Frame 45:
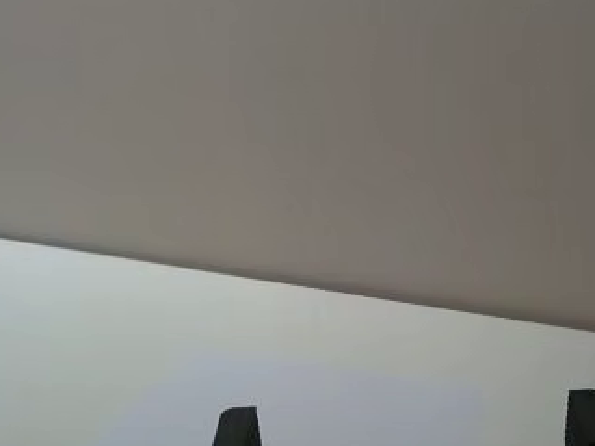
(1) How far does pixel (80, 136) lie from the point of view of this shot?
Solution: The camera is 637 millimetres from pixel (80, 136).
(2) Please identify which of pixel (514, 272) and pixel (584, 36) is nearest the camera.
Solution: That would be pixel (584, 36).
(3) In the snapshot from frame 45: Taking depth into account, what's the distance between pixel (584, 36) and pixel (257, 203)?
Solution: I'd say 277 millimetres.
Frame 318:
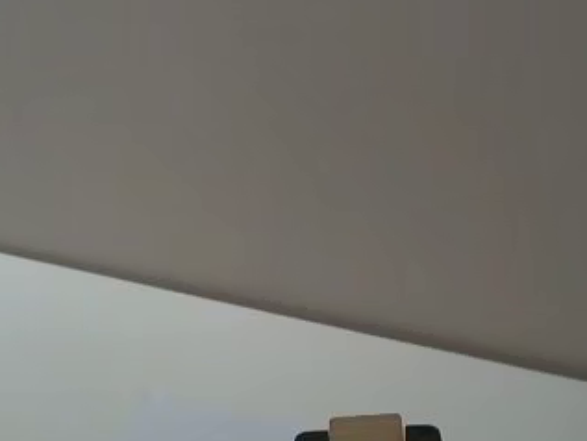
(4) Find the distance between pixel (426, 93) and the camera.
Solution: The camera is 393 millimetres from pixel (426, 93).
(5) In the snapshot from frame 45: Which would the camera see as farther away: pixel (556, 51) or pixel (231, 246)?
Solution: It would be pixel (231, 246).
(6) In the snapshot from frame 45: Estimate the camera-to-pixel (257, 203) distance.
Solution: I'd say 593 millimetres.
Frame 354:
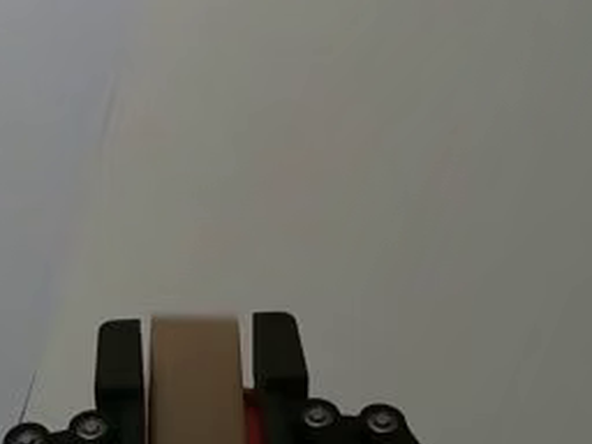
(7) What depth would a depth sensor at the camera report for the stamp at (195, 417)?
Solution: That's 159 millimetres.
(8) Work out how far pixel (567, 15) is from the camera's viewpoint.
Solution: It's about 323 millimetres away.
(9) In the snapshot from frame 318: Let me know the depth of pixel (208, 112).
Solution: Roughly 453 millimetres.
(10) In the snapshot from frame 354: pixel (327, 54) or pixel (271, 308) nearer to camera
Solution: Going with pixel (271, 308).
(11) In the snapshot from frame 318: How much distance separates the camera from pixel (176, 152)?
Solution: About 477 millimetres from the camera.
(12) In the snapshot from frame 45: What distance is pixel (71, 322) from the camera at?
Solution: Roughly 566 millimetres.
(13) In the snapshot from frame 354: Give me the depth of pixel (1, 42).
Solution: It's roughly 302 millimetres from the lens.
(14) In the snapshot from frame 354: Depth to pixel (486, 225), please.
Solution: Estimated at 267 millimetres.
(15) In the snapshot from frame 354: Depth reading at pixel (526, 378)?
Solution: Roughly 239 millimetres.
